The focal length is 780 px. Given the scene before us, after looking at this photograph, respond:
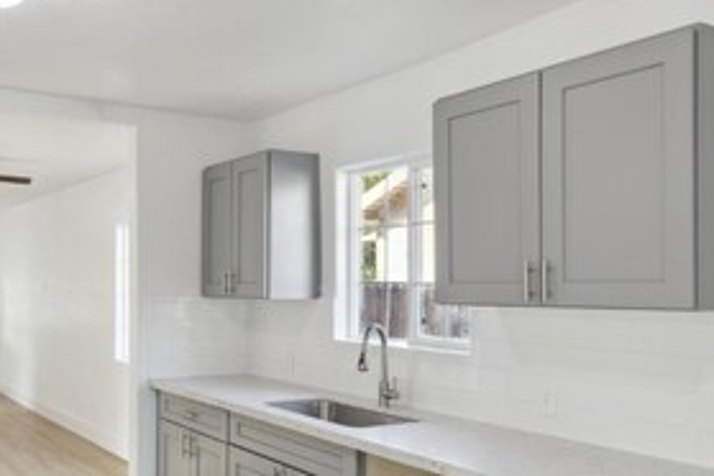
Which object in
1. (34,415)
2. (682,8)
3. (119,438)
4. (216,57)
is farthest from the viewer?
(34,415)

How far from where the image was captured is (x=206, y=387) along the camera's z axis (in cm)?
413

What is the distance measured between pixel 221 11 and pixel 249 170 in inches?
52.7

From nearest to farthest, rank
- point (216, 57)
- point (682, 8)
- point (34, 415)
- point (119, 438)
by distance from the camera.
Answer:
point (682, 8), point (216, 57), point (119, 438), point (34, 415)

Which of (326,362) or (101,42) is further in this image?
(326,362)

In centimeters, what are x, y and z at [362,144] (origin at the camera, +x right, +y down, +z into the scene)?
(0, -48, 412)

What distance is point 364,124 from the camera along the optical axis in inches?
162

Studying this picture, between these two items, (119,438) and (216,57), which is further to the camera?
(119,438)

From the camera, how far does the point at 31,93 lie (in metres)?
4.10

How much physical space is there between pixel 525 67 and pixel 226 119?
2.14 meters

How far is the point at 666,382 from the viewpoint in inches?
110

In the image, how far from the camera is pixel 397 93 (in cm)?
392

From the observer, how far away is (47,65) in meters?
3.62

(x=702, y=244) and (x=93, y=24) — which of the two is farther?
(x=93, y=24)

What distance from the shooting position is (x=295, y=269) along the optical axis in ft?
13.8

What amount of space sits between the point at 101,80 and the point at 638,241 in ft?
8.88

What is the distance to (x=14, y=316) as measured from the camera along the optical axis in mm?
9198

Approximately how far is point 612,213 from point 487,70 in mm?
1141

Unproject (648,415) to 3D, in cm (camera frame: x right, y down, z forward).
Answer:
(95, 61, 282)

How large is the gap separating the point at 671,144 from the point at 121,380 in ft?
17.1

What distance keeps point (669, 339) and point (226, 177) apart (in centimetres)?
253

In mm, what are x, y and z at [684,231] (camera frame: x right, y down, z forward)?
(893, -13, 2393)

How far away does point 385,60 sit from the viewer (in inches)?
147
